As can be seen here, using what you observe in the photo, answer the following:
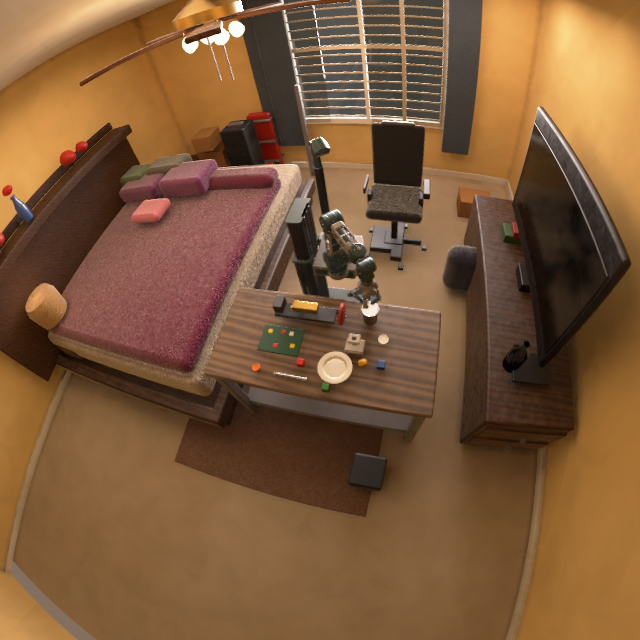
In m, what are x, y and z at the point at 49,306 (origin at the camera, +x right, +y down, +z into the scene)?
(-2.220, -0.111, 2.094)

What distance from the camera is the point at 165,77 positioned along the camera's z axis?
3163 mm

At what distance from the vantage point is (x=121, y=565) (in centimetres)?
180.6

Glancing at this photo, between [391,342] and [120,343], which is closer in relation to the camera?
[391,342]

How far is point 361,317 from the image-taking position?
72.30 inches

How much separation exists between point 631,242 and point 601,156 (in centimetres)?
65.9

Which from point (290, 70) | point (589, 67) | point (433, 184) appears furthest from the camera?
point (433, 184)

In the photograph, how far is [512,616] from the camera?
132.2 cm

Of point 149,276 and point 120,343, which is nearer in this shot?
point 120,343

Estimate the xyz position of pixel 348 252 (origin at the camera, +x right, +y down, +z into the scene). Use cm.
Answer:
(12.6, -29.9, 144.8)

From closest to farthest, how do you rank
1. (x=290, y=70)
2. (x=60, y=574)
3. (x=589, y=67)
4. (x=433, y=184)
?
(x=589, y=67) → (x=60, y=574) → (x=290, y=70) → (x=433, y=184)

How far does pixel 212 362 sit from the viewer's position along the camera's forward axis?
181.0 cm

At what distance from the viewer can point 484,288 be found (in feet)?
6.741

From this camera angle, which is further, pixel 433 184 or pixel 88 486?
pixel 433 184

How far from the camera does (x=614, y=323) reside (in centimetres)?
129.7

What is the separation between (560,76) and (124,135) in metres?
4.177

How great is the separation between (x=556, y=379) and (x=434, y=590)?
5.103 feet

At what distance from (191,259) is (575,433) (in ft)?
9.511

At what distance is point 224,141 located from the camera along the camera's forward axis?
3248mm

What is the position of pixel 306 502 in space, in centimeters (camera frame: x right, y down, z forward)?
(-9.1, 123.6, 201.8)

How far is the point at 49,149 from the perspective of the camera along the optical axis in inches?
84.05

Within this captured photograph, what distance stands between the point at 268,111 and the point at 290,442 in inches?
139.94

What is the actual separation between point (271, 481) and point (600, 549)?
6.827 feet
